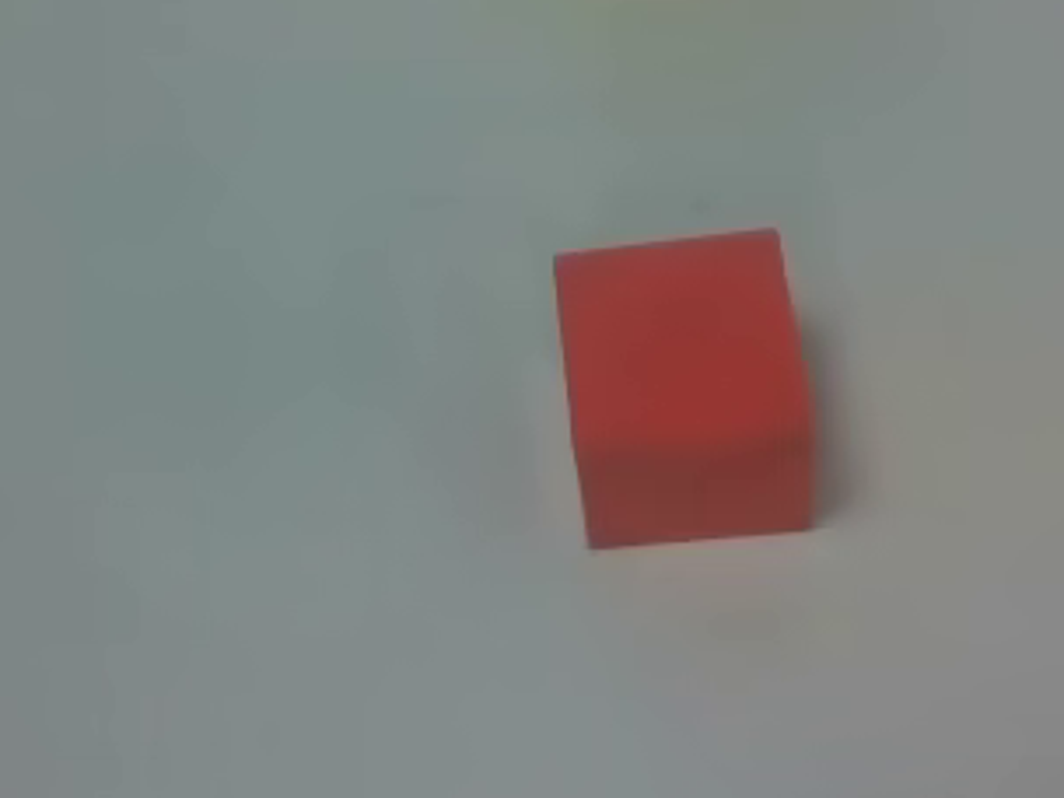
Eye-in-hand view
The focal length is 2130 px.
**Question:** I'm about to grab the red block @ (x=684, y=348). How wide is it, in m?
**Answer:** It measures about 0.039 meters.

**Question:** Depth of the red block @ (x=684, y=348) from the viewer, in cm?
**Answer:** 36.8 centimeters, roughly.

